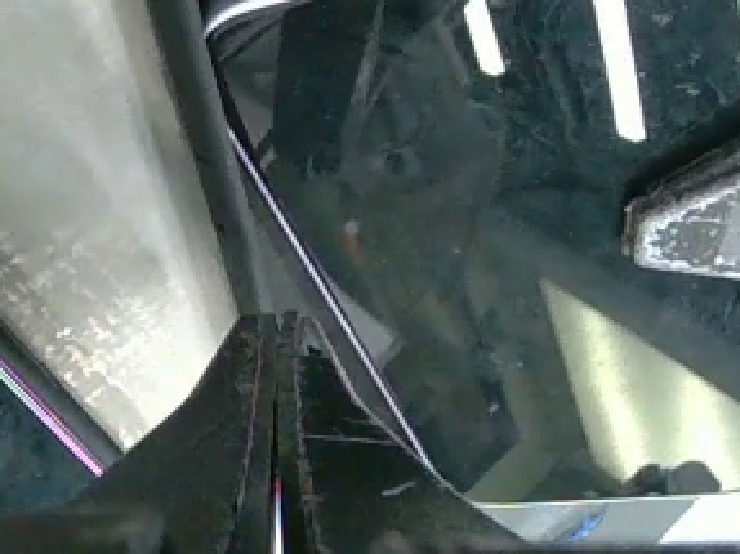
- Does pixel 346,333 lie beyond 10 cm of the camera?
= Yep.
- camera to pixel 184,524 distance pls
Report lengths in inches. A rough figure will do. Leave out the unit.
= 3
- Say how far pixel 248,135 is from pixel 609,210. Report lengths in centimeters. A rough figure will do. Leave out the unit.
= 5
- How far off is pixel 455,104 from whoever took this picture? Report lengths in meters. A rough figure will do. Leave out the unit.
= 0.14
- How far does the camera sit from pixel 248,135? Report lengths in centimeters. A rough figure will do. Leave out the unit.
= 14
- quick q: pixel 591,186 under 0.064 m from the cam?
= Nope.
